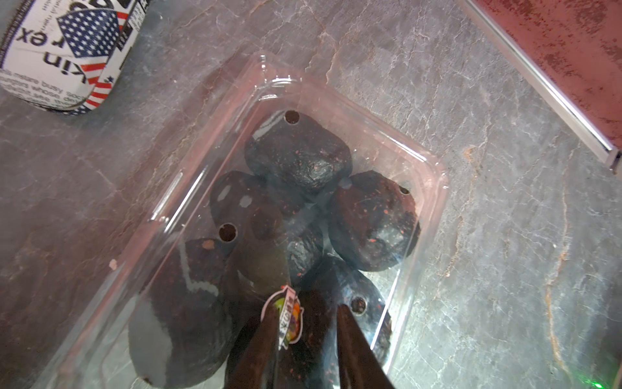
Query: Roughly how far is the spot at (263,361) from the spot at (343,178) in the actual scene?
Result: Looks like 11.0 cm.
Query: The spot at (480,299) from the spot at (202,369), distance?
Result: Approximately 24.7 cm.
Query: Which has the lower depth value, the spot at (202,369) or the spot at (480,299)?
Result: The closer one is the spot at (202,369).
